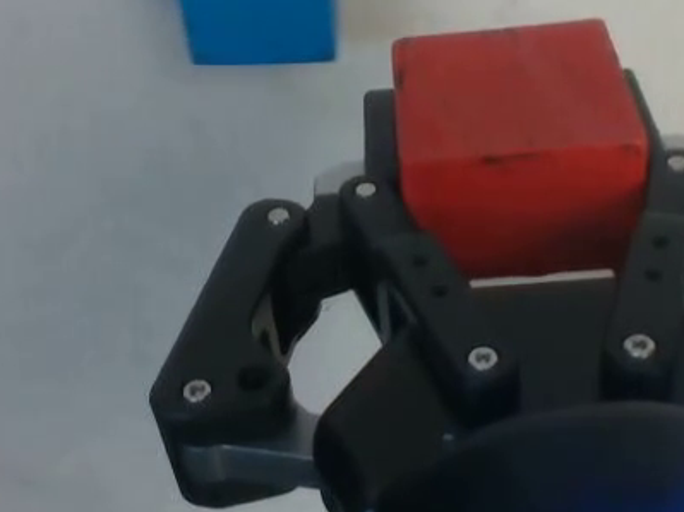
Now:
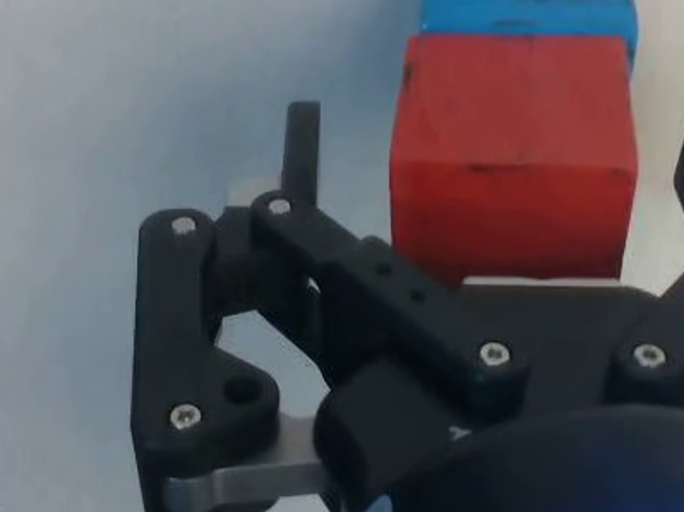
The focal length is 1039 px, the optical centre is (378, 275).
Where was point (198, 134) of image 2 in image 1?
[27, 50]
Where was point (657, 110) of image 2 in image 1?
[384, 12]
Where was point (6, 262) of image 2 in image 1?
out of view
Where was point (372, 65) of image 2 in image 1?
out of view
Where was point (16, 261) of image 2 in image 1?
out of view
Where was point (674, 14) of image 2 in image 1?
out of view
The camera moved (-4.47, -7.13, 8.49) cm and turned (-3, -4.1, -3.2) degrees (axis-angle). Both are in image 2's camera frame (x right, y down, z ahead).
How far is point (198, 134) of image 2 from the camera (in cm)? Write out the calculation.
In image 1: (27, 50)
Lens distortion: small
Corrected for the turn = (27, 50) rotated by (3, 4.1, 3.2) degrees = (118, -19)
Disparity in y = -19 − 134 = -153 px
Pixels from centre = -19 − 275 = -294 px
Depth = (focal length × move down − pixels from centre × move ahead) ÷ disparity = (1039 × (-7.13) − (-294) × 8.49) ÷ (-153) = (-7408.07 − (-2496.06)) ÷ (-153) = -4912.01 ÷ (-153) = 32.1 cm
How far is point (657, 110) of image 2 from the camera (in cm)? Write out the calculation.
In image 1: (384, 12)
Lens distortion: small
Corrected for the turn = (384, 12) rotated by (3, 4.1, 3.2) degrees = (476, -45)
Disparity in x = 476 − 657 = -181 px
Pixels from centre = 476 − 378 = 98 px
Depth = (focal length × move right − pixels from centre × move ahead) ÷ disparity = (1039 × (-4.47) − 98 × 8.49) ÷ (-181) = (-4644.33 − 832.02) ÷ (-181) = -5476.35 ÷ (-181) = 30.3 cm
